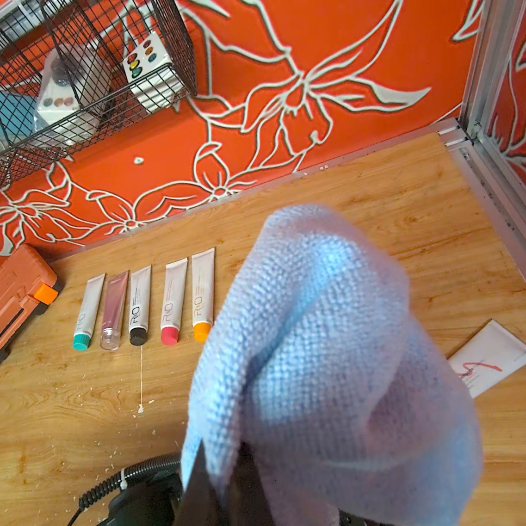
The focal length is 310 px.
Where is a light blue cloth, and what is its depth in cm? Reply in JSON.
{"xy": [309, 326], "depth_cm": 8.7}
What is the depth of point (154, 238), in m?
0.690
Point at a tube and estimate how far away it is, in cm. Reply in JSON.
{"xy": [176, 269], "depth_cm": 60.9}
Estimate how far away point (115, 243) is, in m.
0.735
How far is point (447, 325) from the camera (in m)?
0.385
